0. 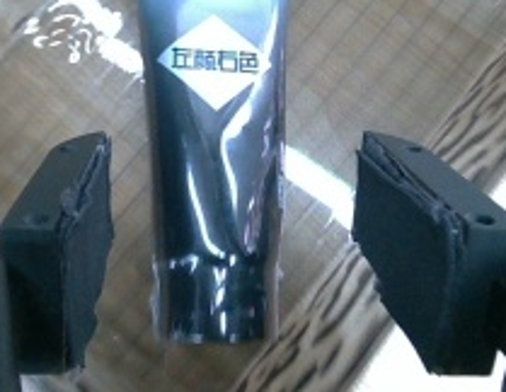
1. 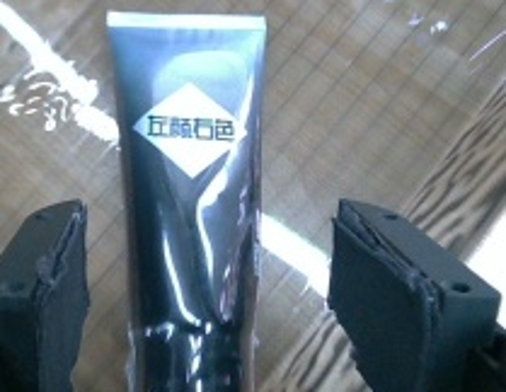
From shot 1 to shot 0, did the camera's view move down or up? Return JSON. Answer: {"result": "down"}
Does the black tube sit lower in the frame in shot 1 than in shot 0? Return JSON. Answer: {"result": "yes"}
